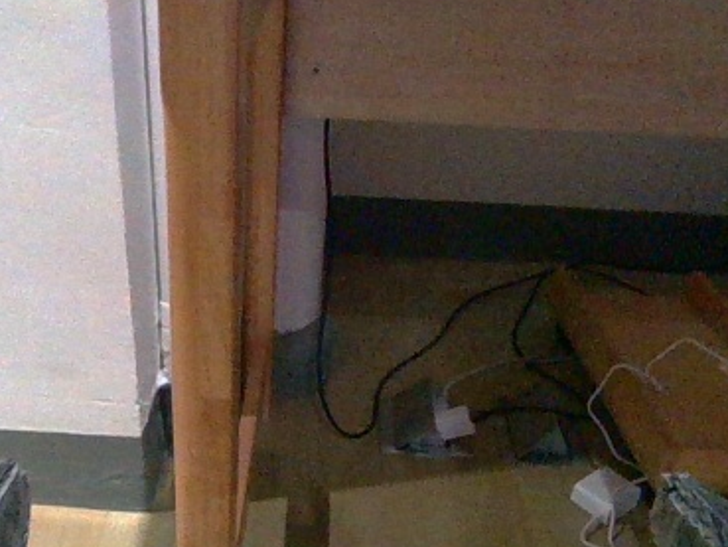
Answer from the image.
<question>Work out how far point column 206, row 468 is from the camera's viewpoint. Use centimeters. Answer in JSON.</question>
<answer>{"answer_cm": 49.4}</answer>
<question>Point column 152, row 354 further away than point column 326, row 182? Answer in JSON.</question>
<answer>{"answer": false}</answer>
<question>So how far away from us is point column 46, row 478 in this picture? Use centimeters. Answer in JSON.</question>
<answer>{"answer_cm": 83.5}</answer>
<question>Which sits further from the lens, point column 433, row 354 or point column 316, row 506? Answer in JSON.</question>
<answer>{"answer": "point column 433, row 354"}</answer>
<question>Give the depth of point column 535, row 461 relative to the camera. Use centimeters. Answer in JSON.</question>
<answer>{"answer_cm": 111.2}</answer>
